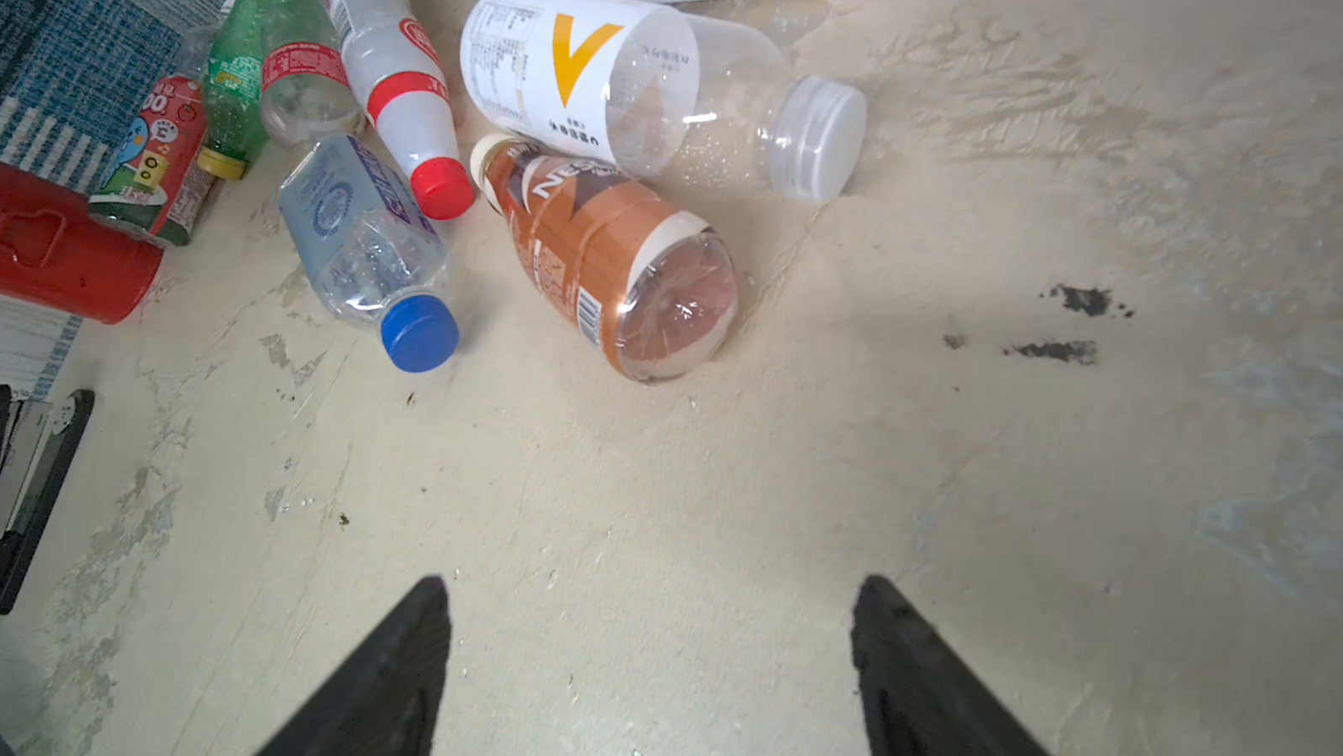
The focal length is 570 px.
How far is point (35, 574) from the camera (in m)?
0.415
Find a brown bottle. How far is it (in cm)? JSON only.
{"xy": [630, 263], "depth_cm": 18.9}
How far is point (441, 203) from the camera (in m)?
0.318
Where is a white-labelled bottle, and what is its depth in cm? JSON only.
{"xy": [387, 52], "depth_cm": 33.6}
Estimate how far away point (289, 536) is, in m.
0.309
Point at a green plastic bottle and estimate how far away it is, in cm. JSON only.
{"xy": [235, 136], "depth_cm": 45.6}
